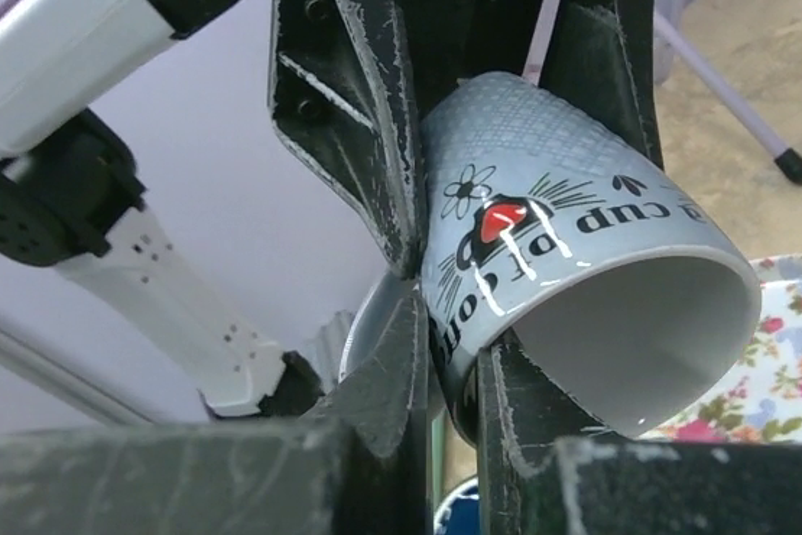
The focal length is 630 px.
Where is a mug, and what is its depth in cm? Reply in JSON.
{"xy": [578, 256], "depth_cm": 10.7}
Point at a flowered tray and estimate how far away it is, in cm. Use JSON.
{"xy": [766, 402], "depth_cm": 39.0}
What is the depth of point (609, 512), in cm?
3.1
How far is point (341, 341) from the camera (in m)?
0.834
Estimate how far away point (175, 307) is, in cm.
47.7
